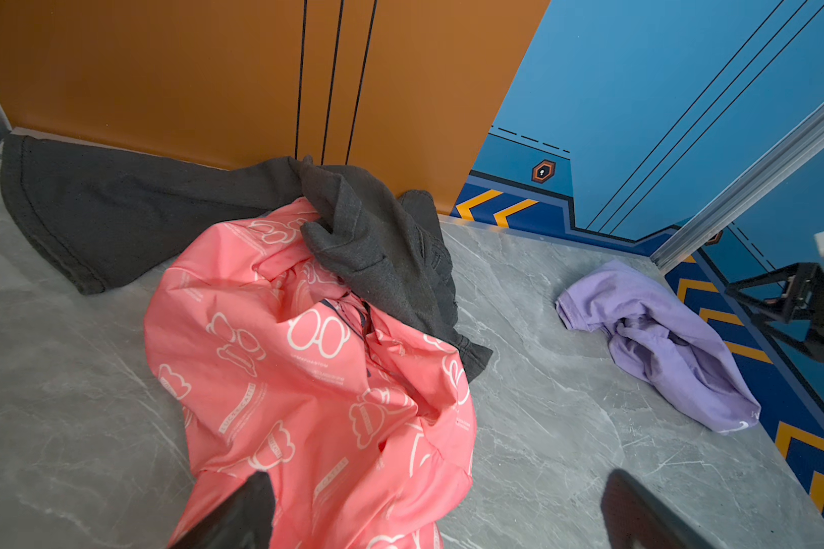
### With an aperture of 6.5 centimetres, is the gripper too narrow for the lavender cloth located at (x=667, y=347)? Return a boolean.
True

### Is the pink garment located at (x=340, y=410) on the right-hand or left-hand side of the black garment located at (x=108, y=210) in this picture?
Right.

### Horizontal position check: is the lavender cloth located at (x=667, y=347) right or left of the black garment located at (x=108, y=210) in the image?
Right.

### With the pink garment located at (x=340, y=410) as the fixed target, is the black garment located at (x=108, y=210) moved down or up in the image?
Down.

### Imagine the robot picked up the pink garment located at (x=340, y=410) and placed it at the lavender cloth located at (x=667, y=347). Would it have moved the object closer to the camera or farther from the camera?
Farther.

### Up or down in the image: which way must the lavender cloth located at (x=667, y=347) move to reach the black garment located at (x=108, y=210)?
Up.

